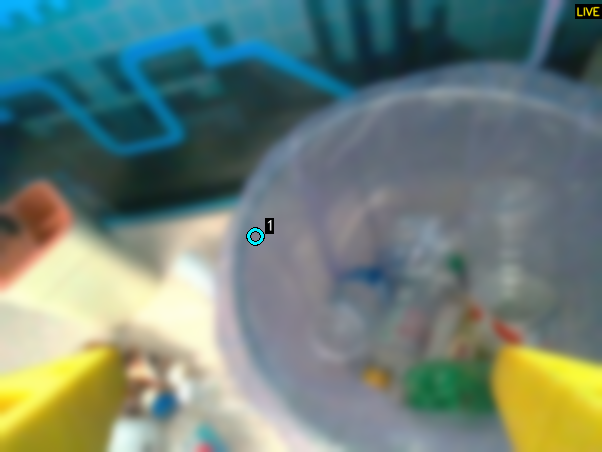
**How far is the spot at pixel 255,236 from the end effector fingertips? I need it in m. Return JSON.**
{"result_m": 0.178}

